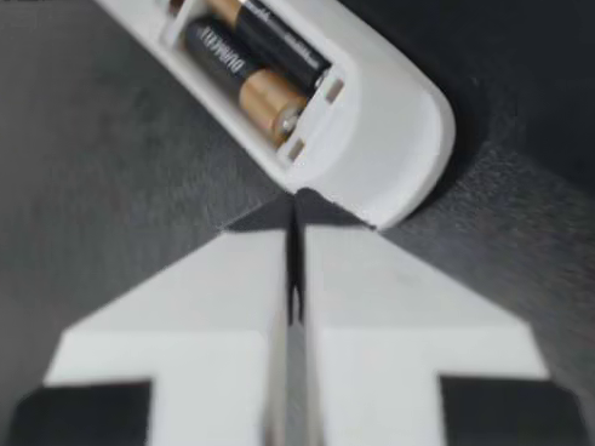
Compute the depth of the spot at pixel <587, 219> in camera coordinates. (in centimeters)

18.9 cm

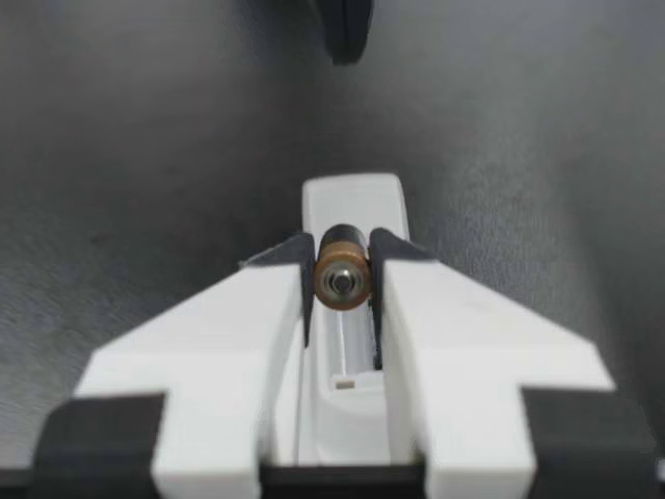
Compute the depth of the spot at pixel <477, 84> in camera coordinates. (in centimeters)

38.0 cm

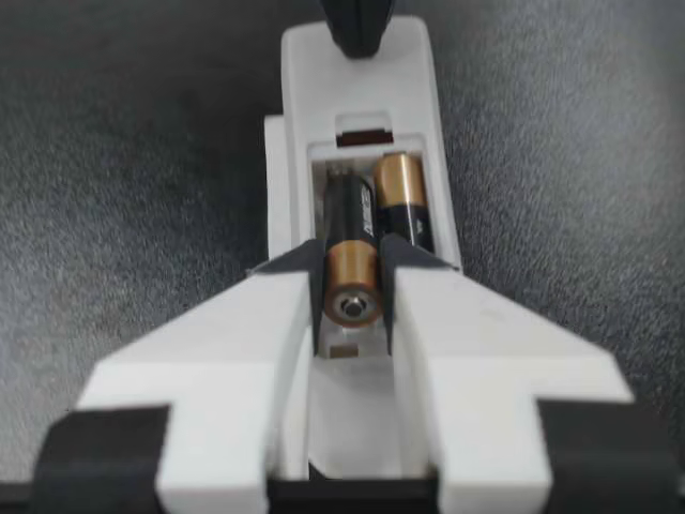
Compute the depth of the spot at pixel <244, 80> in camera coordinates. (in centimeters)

23.0 cm

